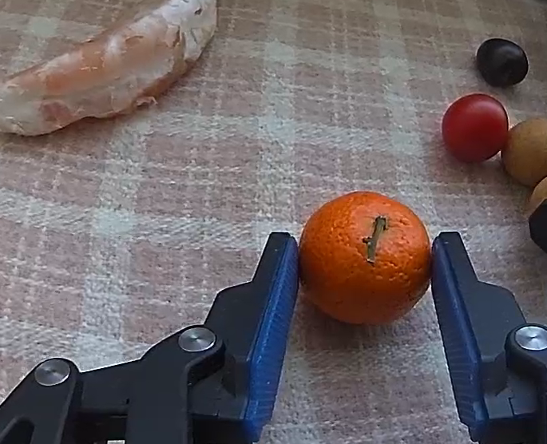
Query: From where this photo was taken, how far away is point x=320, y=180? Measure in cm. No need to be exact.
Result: Approx. 16cm
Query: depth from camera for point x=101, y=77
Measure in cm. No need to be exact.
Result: Approx. 14cm
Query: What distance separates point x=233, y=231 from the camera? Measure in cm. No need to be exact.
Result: Approx. 15cm
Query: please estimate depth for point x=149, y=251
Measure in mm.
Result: Approx. 141mm
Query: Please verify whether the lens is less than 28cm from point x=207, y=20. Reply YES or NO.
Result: YES
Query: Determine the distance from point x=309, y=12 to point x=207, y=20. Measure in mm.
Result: Approx. 53mm
